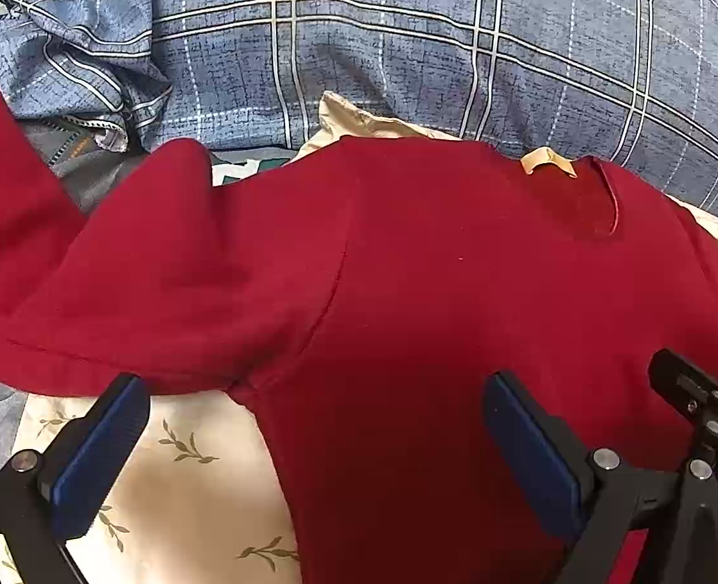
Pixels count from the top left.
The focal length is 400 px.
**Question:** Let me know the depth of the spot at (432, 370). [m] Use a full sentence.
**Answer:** The camera is separated from the spot at (432, 370) by 0.148 m.

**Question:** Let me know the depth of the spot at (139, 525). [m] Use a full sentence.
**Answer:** The camera is separated from the spot at (139, 525) by 0.108 m.

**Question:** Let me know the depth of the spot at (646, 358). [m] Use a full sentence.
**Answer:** The camera is separated from the spot at (646, 358) by 0.168 m.

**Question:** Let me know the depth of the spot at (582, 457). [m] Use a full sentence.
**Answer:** The camera is separated from the spot at (582, 457) by 0.075 m.

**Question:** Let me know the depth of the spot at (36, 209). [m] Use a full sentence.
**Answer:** The camera is separated from the spot at (36, 209) by 0.172 m.

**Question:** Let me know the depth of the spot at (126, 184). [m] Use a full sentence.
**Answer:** The camera is separated from the spot at (126, 184) by 0.160 m.

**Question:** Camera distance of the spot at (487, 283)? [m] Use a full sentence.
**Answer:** The distance from the camera to the spot at (487, 283) is 0.181 m.

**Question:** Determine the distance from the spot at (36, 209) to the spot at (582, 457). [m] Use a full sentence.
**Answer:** The Euclidean distance from the spot at (36, 209) to the spot at (582, 457) measures 0.273 m.

